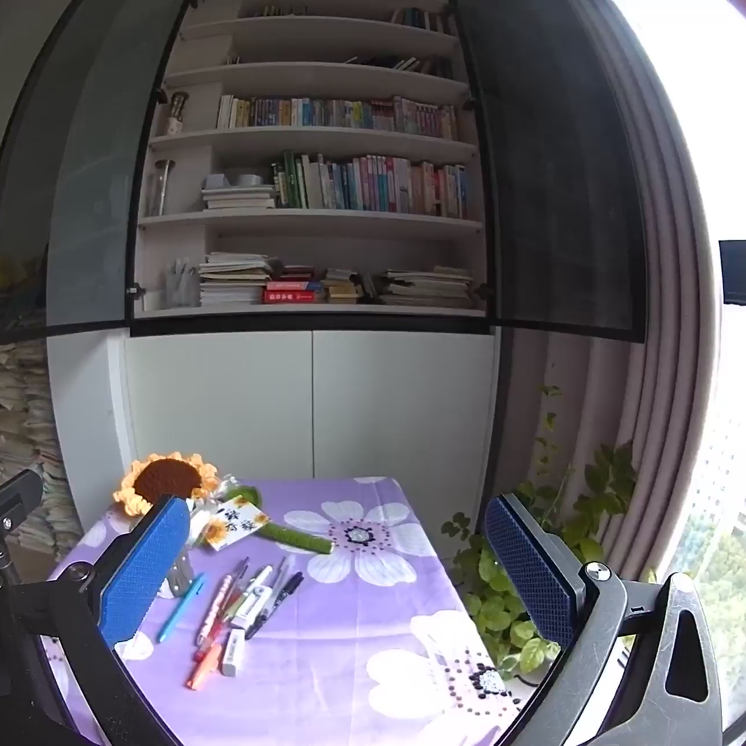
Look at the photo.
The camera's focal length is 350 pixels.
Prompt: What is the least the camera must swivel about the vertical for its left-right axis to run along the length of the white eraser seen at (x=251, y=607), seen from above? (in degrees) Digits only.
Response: 77

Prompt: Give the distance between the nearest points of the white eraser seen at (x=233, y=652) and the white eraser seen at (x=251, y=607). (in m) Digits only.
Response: 0.01

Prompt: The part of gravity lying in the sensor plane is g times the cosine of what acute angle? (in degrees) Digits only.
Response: 9

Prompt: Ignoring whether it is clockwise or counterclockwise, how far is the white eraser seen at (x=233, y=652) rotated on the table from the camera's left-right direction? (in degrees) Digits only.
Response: 84

